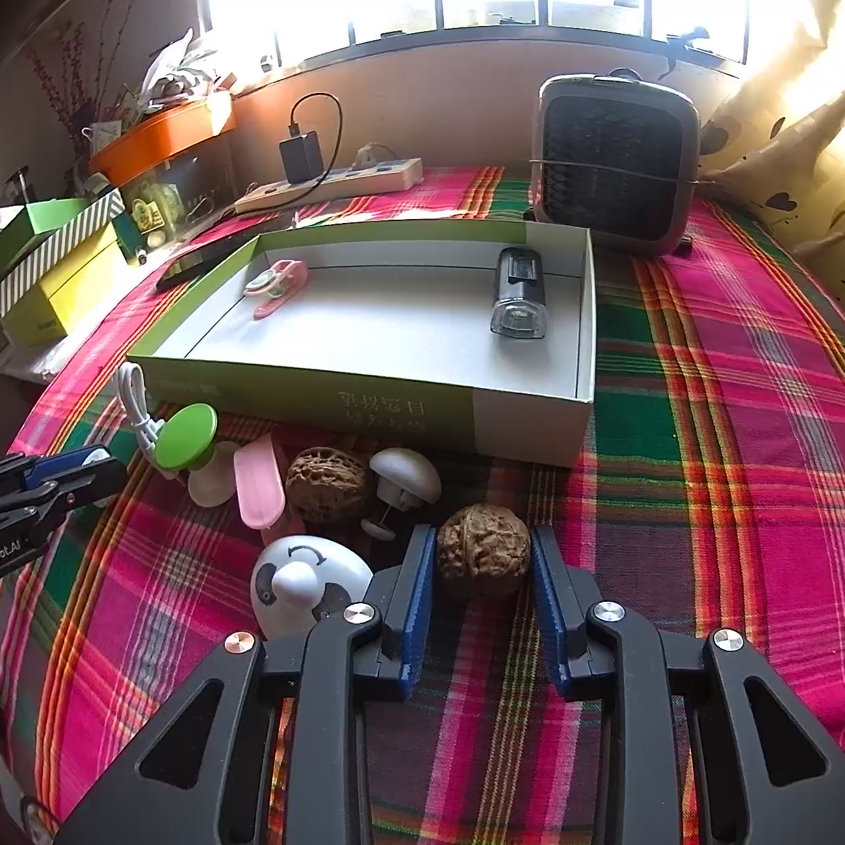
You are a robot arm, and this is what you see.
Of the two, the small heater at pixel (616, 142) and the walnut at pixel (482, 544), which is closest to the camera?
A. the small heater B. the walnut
B

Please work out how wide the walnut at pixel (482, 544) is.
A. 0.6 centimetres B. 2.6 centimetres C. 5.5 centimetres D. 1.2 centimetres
B

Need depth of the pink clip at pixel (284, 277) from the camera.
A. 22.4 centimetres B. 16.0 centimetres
A

